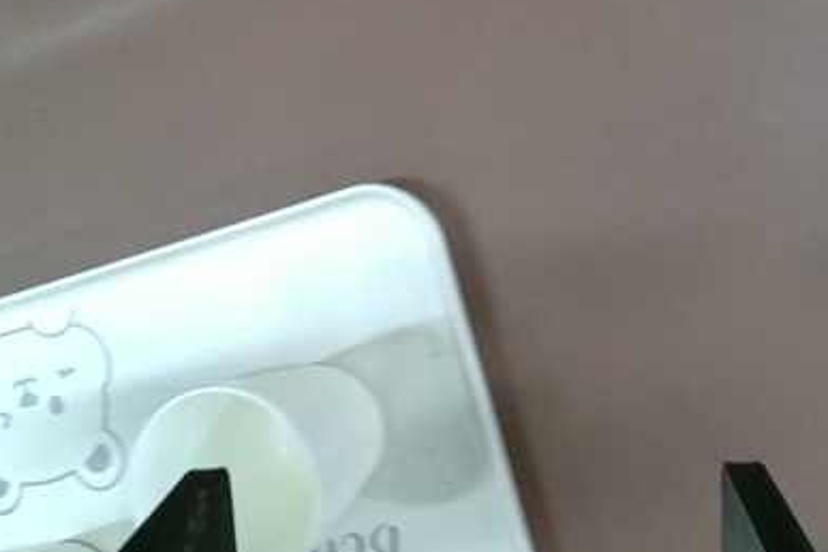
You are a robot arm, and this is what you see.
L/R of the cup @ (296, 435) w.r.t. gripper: left
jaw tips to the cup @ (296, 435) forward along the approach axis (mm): 128
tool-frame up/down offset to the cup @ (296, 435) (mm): down by 48
